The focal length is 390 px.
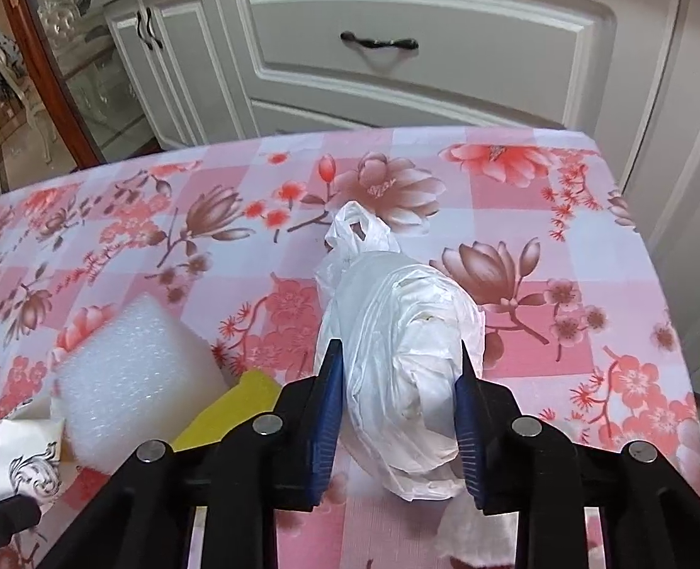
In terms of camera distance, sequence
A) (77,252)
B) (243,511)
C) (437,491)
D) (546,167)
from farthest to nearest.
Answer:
1. (77,252)
2. (546,167)
3. (437,491)
4. (243,511)

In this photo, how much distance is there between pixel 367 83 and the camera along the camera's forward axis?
1.771ft

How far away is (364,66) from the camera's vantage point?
1.690 feet

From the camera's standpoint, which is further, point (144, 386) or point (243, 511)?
point (144, 386)

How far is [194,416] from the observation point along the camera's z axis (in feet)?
0.434

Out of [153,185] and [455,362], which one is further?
[153,185]

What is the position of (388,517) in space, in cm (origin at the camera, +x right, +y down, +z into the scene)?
(1.3, 9.8, 14.1)

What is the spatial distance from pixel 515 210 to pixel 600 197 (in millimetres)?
67

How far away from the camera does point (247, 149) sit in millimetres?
316

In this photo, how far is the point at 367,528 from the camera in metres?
0.140

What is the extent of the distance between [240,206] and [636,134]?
42.1 cm

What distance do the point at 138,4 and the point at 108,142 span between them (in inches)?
58.78

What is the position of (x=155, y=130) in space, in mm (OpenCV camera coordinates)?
(-765, -568, 1279)

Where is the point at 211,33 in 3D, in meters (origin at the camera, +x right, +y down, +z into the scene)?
(-0.316, -0.525, 0.668)

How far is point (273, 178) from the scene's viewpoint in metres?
0.284

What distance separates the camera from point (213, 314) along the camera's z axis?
0.218 metres

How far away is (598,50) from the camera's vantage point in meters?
0.288

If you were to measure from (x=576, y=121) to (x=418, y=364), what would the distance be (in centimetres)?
42.2

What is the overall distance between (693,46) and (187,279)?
0.488 meters

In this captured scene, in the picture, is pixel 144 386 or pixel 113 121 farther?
pixel 113 121

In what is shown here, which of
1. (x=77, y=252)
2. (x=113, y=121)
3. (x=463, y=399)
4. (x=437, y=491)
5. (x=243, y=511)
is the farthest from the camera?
(x=113, y=121)

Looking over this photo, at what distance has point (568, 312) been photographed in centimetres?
18.0

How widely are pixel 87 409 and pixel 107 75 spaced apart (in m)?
3.199
